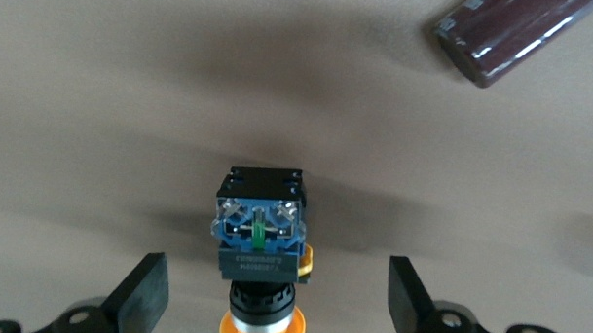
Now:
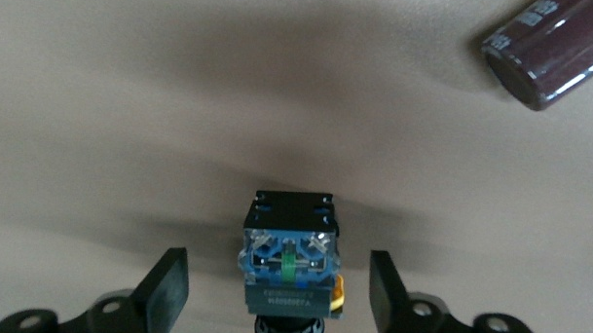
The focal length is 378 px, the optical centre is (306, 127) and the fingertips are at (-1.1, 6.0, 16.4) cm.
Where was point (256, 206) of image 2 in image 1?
[231, 180]
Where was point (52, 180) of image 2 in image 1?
[49, 170]
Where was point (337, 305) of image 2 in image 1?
[305, 271]
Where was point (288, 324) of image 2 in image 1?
[260, 290]
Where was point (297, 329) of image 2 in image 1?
[268, 294]
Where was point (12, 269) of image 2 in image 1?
[12, 258]
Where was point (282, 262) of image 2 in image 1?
[252, 230]
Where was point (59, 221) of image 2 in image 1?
[58, 211]
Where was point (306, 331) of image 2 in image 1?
[276, 296]
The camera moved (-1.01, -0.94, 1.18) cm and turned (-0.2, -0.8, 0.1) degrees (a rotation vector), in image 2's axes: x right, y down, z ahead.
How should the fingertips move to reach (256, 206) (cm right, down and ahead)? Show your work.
Same point in image 1: (231, 180)
Lens distortion: small
With the camera's turn undone = (231, 180) rotated by (0.2, 0.8, -0.1) degrees = (237, 179)
Shift in y = 179 - 206 = -27 px
Pixels from centre = 179 - 127 = 52 px
Depth = (focal length * move down - pixels from centre * move ahead) / shift = (378 * (-0.94) - 52 * 1.18) / (-27) = (-355.32 - 61.36) / (-27) = -416.68 / (-27) = 15.4 cm
Right of the camera = (x - centre x) * depth / focal length = (256 - 306) * 15.4 / 378 = -2.0 cm
Down from the camera = (y - centre y) * depth / focal length = (206 - 127) * 15.4 / 378 = 3.2 cm
Offset = (right, down, depth) - fingertips = (-2.0, 3.2, 15.4) - (-1.1, 6.0, 16.4) = (-0.9, -2.8, -1.0) cm
Would closing now pinch that exact spot? no
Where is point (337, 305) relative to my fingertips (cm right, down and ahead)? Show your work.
Same point in image 1: (305, 271)
Lens distortion: small
With the camera's turn undone = (305, 271) rotated by (0.2, 0.8, -0.1) degrees = (311, 269)
Shift in y = 269 - 305 = -36 px
Pixels from centre = 269 - 127 = 142 px
Depth = (focal length * move down - pixels from centre * move ahead) / shift = (378 * (-0.94) - 142 * 1.18) / (-36) = (-355.32 - 167.56) / (-36) = -522.88 / (-36) = 14.5 cm
Right of the camera = (x - centre x) * depth / focal length = (337 - 306) * 14.5 / 378 = 1.2 cm
Down from the camera = (y - centre y) * depth / focal length = (305 - 127) * 14.5 / 378 = 6.8 cm
Offset = (right, down, depth) - fingertips = (1.2, 6.8, 14.5) - (-1.1, 6.0, 16.4) = (2.3, 0.8, -1.9) cm
Would closing now pinch that exact spot? maybe
